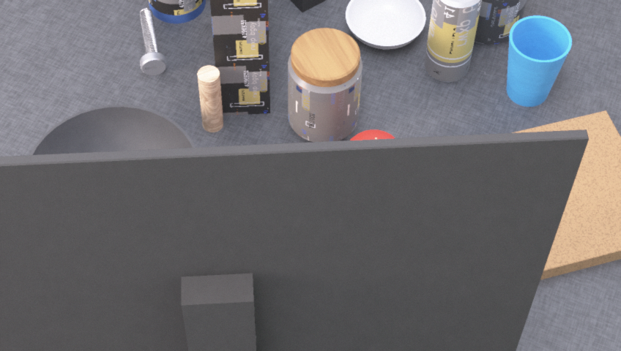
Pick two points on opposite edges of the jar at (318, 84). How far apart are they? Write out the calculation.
True size ~ 7.8 cm
Edges: (288, 84), (360, 84)
Size in pixels = 360 - 288 = 72 px
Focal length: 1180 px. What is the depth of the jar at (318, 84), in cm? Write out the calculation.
Depth = focal length * true size / size in pixels = 1180 * 7.8 / 72 = 127.8 cm
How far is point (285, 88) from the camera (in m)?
1.382
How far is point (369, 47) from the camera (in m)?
1.420
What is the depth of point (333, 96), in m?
1.262
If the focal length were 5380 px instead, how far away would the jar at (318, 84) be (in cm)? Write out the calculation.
Depth = focal length * true size / size in pixels = 5380 * 7.8 / 72 = 582.8 cm
